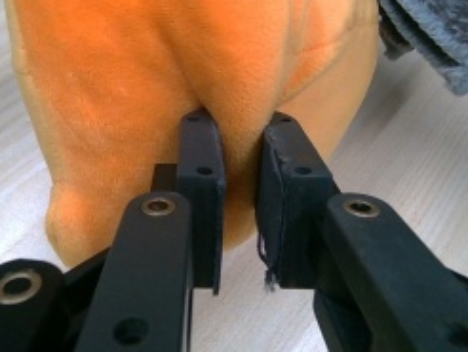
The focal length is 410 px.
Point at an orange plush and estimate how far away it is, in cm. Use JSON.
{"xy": [193, 0], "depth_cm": 8.8}
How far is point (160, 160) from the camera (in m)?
0.102
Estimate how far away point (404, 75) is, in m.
0.225
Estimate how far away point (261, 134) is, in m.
0.096
